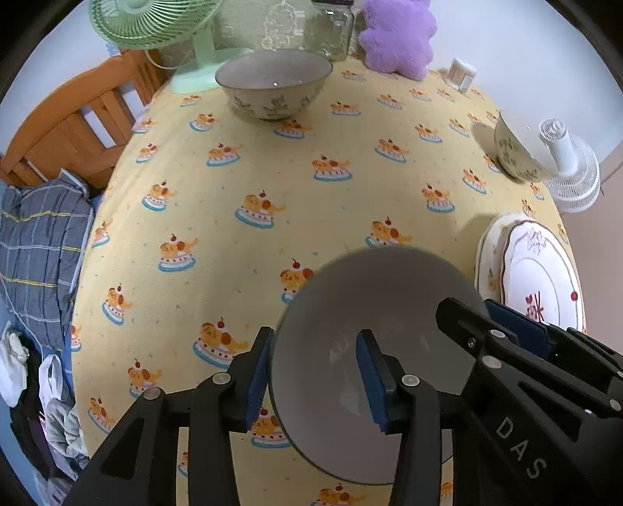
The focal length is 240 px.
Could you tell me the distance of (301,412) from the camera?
0.094m

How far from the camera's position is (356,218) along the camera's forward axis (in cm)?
20.4

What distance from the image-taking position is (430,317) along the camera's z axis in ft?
0.413

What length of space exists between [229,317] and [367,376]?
0.122 metres

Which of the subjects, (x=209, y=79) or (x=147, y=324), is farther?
(x=209, y=79)

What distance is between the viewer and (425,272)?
0.398ft

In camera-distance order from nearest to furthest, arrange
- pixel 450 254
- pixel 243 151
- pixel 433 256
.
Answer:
pixel 433 256
pixel 450 254
pixel 243 151

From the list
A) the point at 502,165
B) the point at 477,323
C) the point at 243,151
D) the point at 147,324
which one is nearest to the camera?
the point at 477,323

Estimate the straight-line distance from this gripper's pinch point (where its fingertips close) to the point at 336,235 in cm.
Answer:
9.6

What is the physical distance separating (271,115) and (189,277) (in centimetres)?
17.9

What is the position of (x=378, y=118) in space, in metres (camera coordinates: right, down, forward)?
(0.083, -0.198, 0.255)

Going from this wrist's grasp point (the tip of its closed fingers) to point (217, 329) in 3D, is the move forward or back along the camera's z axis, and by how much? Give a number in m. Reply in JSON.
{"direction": "forward", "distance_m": 0.038}

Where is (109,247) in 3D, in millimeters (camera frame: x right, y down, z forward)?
(-212, -25, 180)

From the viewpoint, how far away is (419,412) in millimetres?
56

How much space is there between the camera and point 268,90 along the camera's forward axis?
16.5cm

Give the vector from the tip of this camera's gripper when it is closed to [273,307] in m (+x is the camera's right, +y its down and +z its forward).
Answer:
(-0.030, -0.008, 0.047)

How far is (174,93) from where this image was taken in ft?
0.867

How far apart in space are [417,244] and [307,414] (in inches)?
6.63

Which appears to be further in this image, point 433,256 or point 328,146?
point 328,146

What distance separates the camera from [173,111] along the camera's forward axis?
246mm

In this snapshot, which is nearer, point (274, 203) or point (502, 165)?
point (274, 203)

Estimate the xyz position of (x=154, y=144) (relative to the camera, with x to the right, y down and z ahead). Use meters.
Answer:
(-0.203, -0.162, 0.223)

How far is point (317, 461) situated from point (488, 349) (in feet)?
0.272

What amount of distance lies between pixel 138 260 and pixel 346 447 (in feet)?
0.723

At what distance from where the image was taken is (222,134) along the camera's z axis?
0.230 meters

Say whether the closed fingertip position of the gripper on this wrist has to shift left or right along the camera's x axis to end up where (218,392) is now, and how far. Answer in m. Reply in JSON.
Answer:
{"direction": "left", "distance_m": 0.031}

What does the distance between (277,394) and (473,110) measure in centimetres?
53.0
